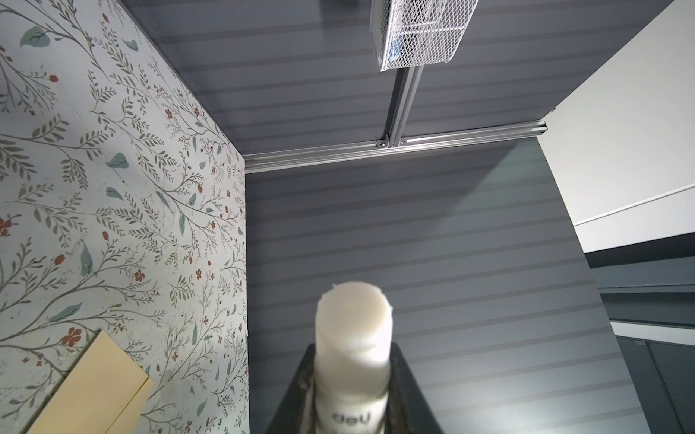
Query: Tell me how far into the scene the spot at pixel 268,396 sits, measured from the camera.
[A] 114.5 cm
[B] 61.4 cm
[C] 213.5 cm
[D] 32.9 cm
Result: [B] 61.4 cm
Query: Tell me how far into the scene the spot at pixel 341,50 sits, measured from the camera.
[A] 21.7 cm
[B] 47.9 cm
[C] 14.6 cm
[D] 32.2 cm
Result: [B] 47.9 cm
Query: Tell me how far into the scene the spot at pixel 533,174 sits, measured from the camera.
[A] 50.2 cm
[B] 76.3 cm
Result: [B] 76.3 cm
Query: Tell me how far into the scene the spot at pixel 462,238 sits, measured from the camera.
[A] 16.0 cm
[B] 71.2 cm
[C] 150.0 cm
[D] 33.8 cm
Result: [B] 71.2 cm
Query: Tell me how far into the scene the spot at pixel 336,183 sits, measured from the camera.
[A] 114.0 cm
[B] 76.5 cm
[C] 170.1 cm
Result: [B] 76.5 cm
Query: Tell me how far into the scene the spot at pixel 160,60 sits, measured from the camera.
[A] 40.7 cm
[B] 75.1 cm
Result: [A] 40.7 cm
